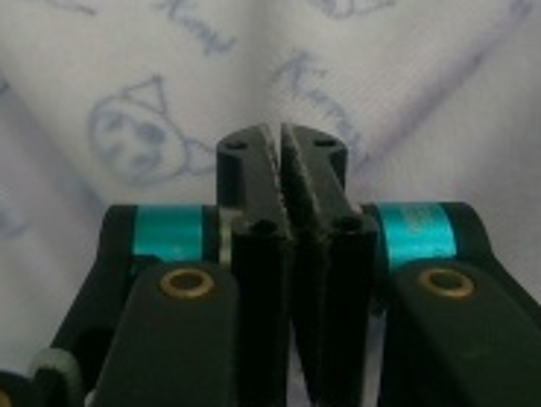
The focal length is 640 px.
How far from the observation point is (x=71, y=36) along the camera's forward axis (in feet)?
0.490

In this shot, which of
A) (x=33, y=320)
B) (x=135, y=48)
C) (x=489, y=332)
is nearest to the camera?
(x=489, y=332)

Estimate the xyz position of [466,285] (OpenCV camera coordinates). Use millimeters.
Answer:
(22, 9, 76)

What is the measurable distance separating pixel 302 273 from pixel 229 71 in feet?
0.249

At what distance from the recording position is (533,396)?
0.060 metres

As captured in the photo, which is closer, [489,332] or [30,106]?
[489,332]

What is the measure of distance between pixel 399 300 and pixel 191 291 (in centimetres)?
2.3

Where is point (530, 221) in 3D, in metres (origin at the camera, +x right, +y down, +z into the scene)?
(0.046, 0.003, 0.118)

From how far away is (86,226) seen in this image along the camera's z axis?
0.447ft

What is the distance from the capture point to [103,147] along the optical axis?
141mm

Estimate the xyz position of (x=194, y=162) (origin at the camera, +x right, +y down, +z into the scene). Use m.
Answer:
(-0.016, -0.009, 0.133)

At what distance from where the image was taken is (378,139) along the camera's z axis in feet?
0.462

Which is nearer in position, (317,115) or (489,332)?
(489,332)

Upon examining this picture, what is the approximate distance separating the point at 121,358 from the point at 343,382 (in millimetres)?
37

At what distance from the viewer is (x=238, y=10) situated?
6.24 inches

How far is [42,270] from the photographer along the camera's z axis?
0.436 ft

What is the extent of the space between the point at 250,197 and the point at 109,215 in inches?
0.79

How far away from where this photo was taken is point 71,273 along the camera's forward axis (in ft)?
0.436

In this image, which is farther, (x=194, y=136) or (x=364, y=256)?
(x=194, y=136)

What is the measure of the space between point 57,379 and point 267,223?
0.033 metres

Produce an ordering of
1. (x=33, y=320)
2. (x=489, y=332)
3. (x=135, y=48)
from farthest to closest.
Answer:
(x=135, y=48)
(x=33, y=320)
(x=489, y=332)

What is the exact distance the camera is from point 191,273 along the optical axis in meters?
0.074
